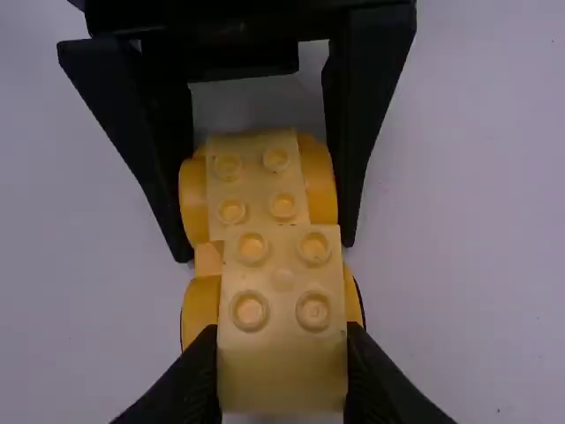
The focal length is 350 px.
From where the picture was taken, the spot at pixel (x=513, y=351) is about 13 centimetres away.
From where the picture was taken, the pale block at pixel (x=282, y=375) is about 8 centimetres away.
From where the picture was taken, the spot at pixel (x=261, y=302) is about 9 centimetres away.
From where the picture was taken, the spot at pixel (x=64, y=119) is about 17 centimetres away.
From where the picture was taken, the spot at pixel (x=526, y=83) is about 17 centimetres away.
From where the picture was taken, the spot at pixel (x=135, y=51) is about 10 centimetres away.
